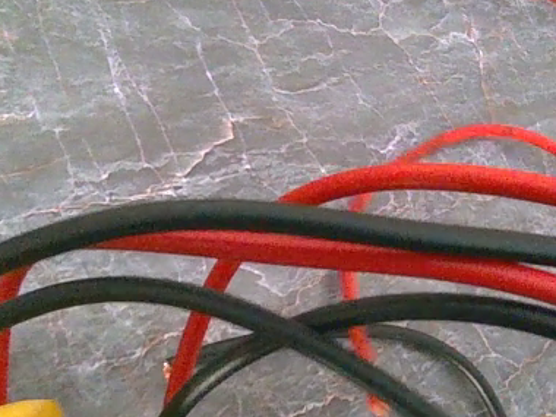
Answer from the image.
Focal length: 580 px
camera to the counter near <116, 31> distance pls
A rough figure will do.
13 cm

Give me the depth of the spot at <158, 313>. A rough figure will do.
11 cm

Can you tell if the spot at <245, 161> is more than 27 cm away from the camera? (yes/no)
No

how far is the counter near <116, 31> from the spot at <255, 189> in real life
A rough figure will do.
5 cm

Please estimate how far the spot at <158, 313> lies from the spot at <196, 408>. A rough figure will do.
2 cm

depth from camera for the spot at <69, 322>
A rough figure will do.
10 cm

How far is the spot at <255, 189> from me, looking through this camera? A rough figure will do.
13 cm

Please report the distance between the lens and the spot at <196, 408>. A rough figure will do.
11 cm

